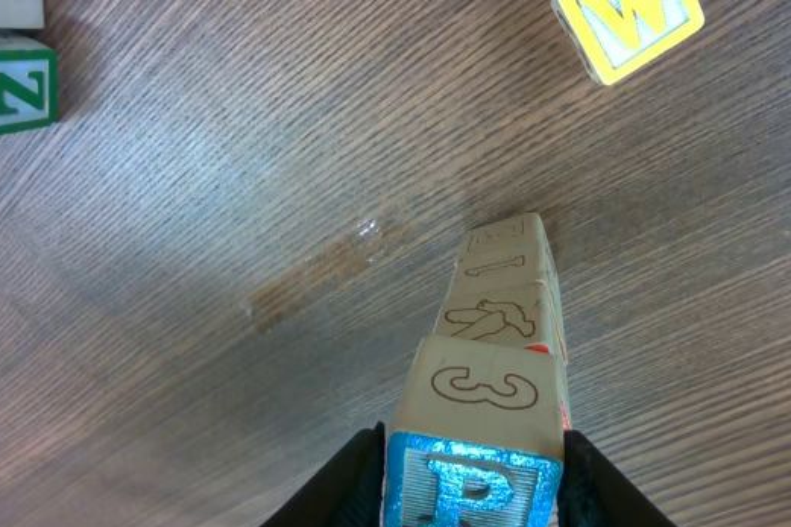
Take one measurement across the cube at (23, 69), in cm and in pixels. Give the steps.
True span ≈ 3.2 cm
Edge pixels: (23, 37), (23, 129)
Span in the image = 129 - 37 = 92 px
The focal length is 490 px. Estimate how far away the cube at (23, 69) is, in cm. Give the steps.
Depth = focal length × true span / span in the image = 490 × 3.2 / 92 = 17.0 cm
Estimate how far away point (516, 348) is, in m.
0.103
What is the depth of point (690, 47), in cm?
15.9
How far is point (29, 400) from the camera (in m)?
0.264
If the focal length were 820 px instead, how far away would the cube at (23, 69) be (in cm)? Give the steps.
Depth = focal length × true span / span in the image = 820 × 3.2 / 92 = 28.5 cm
